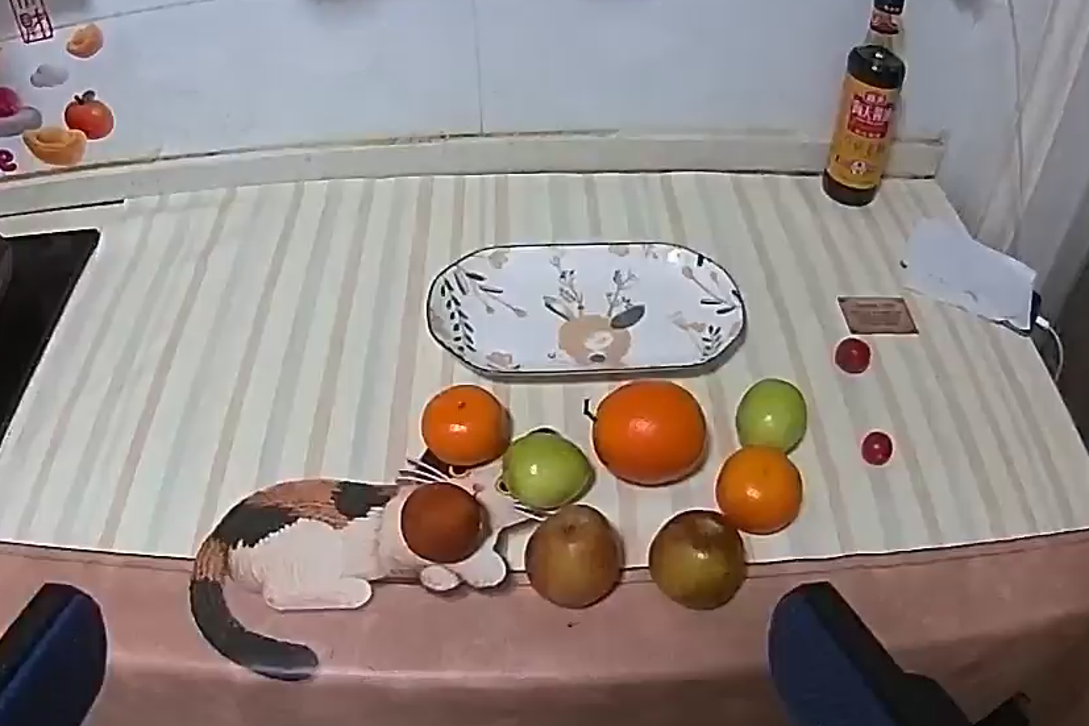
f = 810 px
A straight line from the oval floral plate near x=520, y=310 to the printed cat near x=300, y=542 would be 28 cm long.
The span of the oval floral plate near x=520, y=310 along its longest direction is 28 cm.
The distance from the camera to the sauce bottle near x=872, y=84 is 69 cm.
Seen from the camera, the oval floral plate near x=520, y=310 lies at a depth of 71 cm.
